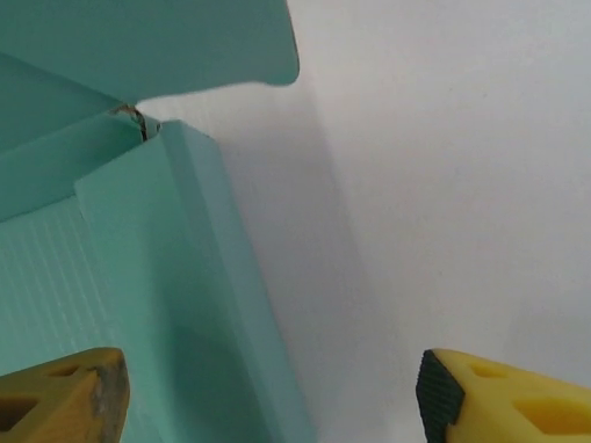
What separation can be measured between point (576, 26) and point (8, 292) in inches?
7.60

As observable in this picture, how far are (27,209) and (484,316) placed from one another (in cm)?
14.6

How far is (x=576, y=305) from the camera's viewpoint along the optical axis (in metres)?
0.136

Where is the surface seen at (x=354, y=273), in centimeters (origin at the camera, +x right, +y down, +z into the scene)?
(1.8, 1.5, 13.9)

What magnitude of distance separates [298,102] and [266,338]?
0.069 metres

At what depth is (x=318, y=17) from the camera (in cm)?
13.3

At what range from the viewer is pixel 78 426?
2.88 inches

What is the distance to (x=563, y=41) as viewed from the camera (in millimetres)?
129

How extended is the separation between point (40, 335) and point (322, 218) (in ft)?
0.333

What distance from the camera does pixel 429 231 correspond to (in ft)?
0.448

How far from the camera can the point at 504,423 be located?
6.6 cm

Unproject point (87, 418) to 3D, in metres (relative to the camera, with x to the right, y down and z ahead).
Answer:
(-0.036, 0.034, 0.077)

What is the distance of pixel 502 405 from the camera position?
0.233 feet

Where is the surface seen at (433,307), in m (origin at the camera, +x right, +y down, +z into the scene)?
(0.041, 0.026, 0.139)

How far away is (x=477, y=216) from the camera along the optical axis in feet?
0.444

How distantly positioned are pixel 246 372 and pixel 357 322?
0.047 meters

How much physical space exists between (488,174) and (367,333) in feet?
0.194

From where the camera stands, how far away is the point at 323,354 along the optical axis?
0.466 feet
